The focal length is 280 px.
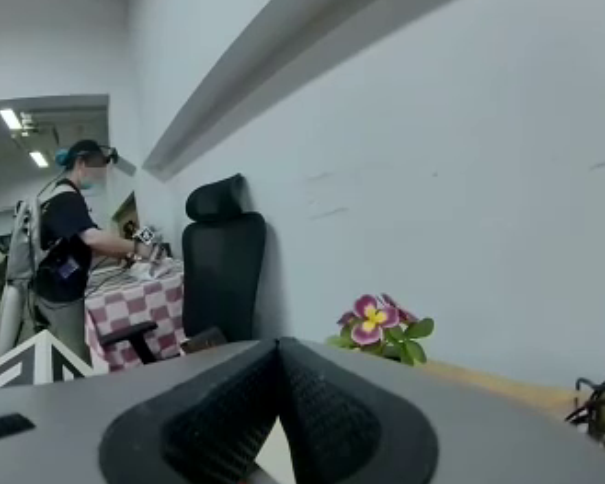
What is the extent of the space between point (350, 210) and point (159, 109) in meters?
1.251

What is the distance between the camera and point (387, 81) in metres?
0.537

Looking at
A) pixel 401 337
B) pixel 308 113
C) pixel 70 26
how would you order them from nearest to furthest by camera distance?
pixel 401 337
pixel 308 113
pixel 70 26

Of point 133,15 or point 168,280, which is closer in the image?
point 168,280

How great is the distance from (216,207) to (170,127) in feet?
1.839

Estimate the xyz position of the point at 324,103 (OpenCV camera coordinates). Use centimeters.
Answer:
(6.3, -36.3, 67.9)

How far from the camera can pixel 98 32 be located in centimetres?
160.1

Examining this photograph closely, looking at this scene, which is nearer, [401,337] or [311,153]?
[401,337]

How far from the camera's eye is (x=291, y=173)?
0.848 metres

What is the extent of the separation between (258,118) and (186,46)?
1.490 ft

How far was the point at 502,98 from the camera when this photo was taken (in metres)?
0.386

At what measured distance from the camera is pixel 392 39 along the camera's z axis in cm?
49.3

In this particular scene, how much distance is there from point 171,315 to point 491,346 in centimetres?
127.6

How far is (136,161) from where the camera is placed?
1890 millimetres

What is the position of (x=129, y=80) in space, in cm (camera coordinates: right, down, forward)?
(-144.6, -133.2, 182.3)

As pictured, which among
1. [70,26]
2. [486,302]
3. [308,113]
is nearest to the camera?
[486,302]

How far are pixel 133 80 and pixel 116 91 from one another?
185 millimetres

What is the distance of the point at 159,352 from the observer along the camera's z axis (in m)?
1.222

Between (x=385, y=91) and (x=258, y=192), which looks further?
(x=258, y=192)

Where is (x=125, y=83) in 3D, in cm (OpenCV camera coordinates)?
(-146.7, -129.1, 181.1)

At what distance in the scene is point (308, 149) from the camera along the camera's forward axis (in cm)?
77.0

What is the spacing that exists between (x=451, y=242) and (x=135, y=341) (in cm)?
119.7

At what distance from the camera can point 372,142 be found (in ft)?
1.994
